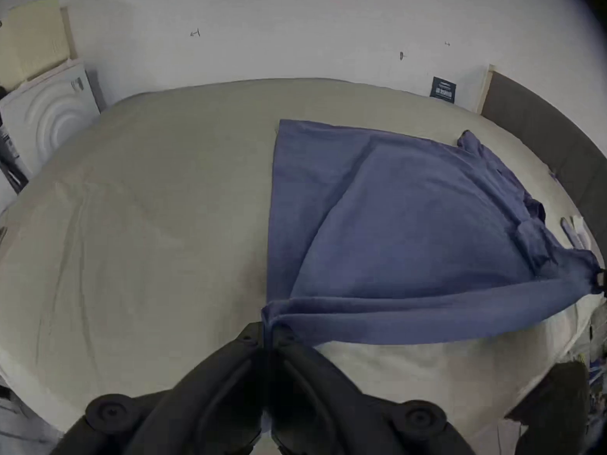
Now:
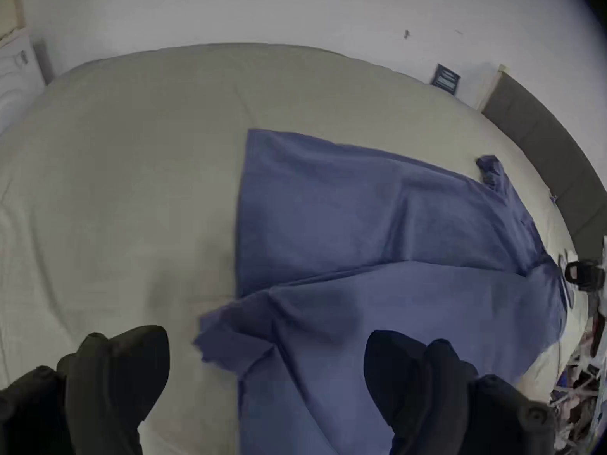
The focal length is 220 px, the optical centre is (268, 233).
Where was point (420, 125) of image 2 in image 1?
[408, 124]
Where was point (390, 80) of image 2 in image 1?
[389, 96]
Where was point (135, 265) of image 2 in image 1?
[222, 189]
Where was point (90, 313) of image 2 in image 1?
[189, 214]
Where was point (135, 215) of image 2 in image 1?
[220, 169]
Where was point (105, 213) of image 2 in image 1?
[197, 170]
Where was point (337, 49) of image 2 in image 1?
[345, 77]
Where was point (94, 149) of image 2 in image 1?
[178, 143]
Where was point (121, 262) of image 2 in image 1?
[213, 189]
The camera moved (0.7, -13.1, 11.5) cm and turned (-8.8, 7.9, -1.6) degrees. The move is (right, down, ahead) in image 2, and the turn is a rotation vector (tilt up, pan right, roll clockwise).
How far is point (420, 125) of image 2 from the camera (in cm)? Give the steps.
Same point in image 1: (408, 124)
Lens distortion: too large to triangulate
Estimated depth ~ 34.4 cm
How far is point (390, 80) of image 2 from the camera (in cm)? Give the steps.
Same point in image 1: (389, 96)
Lens distortion: too large to triangulate
Estimated depth ~ 52.1 cm
